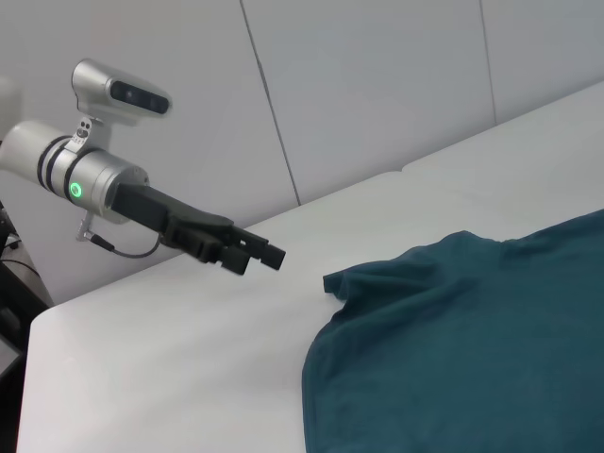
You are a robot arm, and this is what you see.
Q1. Relative to the camera, is the spot at <572, 433> farther off than the spot at <339, 122>? Return a boolean.
A1. False

Q2. From where this photo was taken, how far away is the spot at <512, 125>, in centimetres? Use a full sentence.
A2. The spot at <512, 125> sits 103.6 cm from the camera.

Q3. the camera and the spot at <239, 82> less than 30 cm apart? Return a boolean.
A3. False

